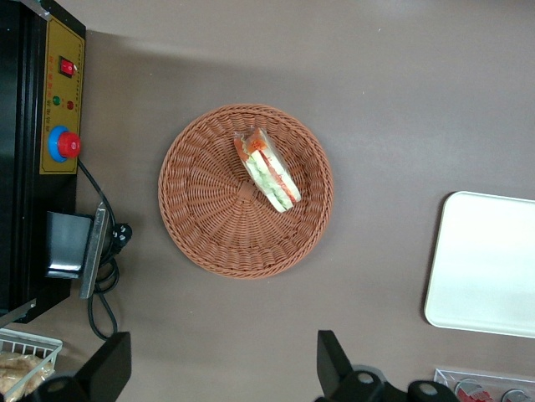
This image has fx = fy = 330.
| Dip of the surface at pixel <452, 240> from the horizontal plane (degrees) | 0 |
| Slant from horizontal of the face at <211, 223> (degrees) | 3 |
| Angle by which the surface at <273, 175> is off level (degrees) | 45 |
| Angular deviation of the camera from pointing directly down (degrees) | 5 |
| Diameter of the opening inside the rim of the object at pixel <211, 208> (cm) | 27.3 |
